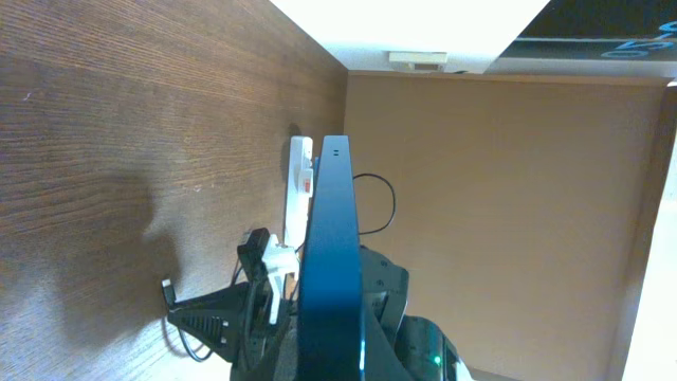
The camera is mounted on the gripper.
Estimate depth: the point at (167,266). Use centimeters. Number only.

34.6

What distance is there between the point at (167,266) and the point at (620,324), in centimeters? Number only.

111.0

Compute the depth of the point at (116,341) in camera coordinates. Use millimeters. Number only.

293

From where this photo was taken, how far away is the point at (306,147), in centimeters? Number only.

64.0

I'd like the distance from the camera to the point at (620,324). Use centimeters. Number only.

90.2

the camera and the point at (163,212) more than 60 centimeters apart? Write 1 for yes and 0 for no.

0

